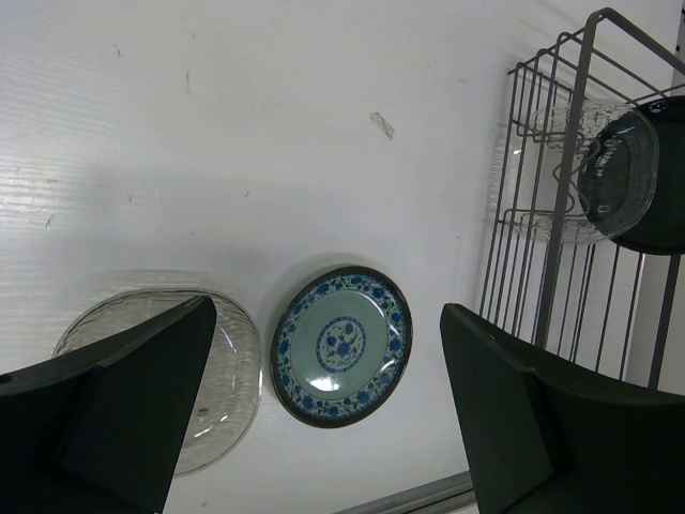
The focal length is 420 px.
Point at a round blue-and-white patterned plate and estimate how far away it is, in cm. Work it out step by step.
Pixel: (340, 347)
Endpoints: (299, 417), (384, 276)
Size in the image = sqrt((384 - 299)**2 + (417 - 276)**2) = 165 px
True size ~ 14.8 cm
Depth = focal length * true size / size in the image = 420 * 14.8 / 165 = 37.7 cm
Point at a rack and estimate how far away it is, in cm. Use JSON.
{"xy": [595, 275], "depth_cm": 61.7}
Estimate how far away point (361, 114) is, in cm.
37.9
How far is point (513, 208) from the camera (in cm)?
47.5
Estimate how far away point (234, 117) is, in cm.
32.1
